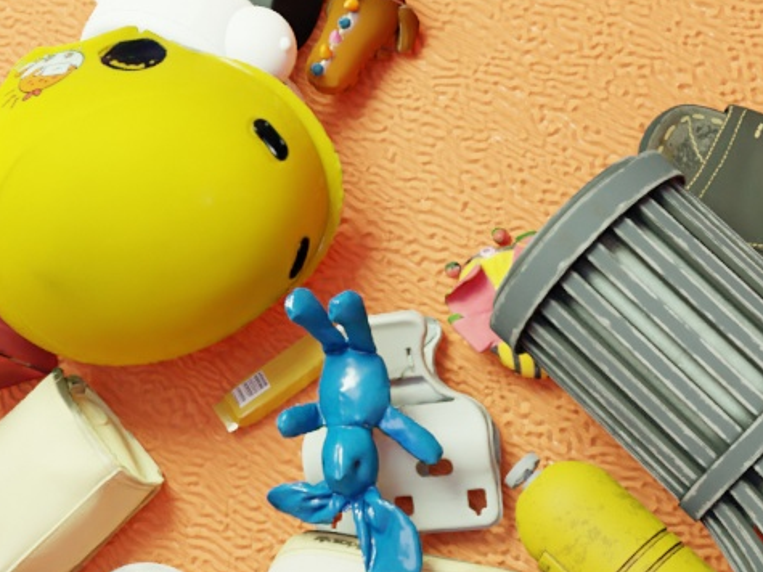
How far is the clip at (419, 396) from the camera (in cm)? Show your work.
Edge pixels: (418, 312), (418, 531)
True size ~ 14.0 cm
Apparent size = 531 - 312 = 219 px
Focal length ~ 1470 px
Distance = focal length * true size / apparent size = 1470 * 14.0 / 219 = 94.0 cm
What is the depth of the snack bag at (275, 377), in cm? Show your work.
Edge pixels: (221, 422), (321, 346)
True size ~ 8.3 cm
Apparent size = sqrt((321 - 221)**2 + (422 - 346)**2) = 126 px
Distance = focal length * true size / apparent size = 1470 * 8.3 / 126 = 96.8 cm
